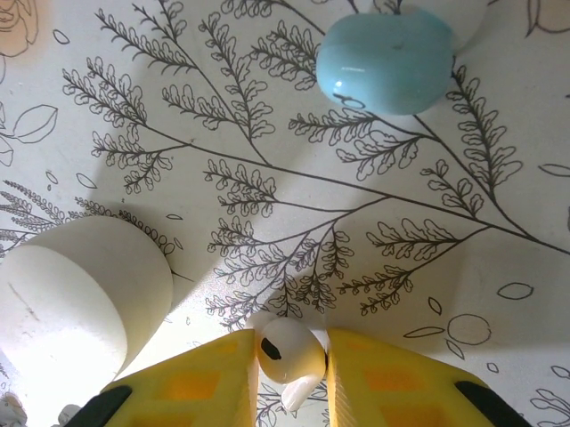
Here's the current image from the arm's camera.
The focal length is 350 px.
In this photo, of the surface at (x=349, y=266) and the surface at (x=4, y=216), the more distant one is the surface at (x=4, y=216).
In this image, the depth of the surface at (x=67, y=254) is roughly 7.8 centimetres.
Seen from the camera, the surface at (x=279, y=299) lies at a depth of 9.3 centimetres.
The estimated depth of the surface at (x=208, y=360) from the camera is 7.3 centimetres.
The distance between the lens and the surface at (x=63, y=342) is 8.5 centimetres.
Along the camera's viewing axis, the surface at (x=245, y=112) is 7.6 centimetres out.
